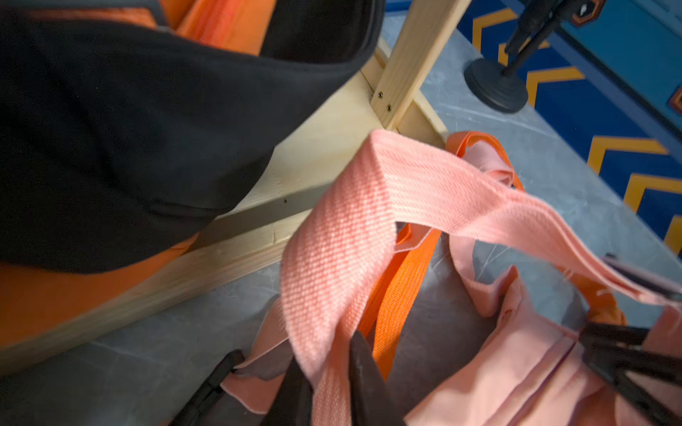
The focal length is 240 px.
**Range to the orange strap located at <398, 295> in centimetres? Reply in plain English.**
Approximately 20.1 cm.

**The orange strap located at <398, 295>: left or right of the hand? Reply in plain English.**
Right, I think.

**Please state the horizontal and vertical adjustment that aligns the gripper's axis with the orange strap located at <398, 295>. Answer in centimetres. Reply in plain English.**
It's 5.5 cm right and 6.3 cm down.

